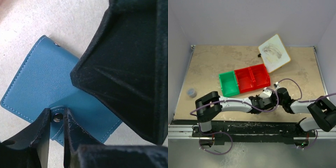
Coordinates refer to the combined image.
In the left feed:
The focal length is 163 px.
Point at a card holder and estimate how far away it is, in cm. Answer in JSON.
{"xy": [43, 79], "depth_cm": 14.8}
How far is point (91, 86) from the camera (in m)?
0.112
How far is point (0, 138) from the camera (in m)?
0.196
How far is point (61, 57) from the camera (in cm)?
14.3
